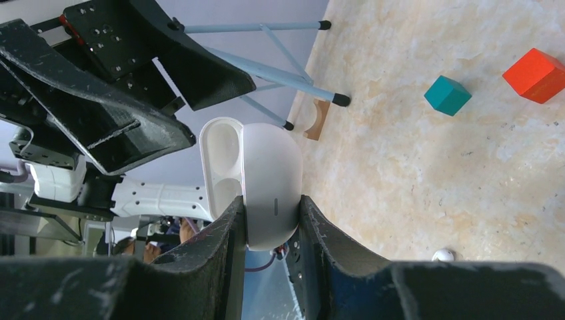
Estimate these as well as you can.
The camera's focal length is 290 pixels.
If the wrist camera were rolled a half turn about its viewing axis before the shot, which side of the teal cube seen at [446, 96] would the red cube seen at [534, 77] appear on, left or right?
left
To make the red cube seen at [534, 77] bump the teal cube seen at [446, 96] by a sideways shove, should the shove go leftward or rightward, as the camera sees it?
leftward
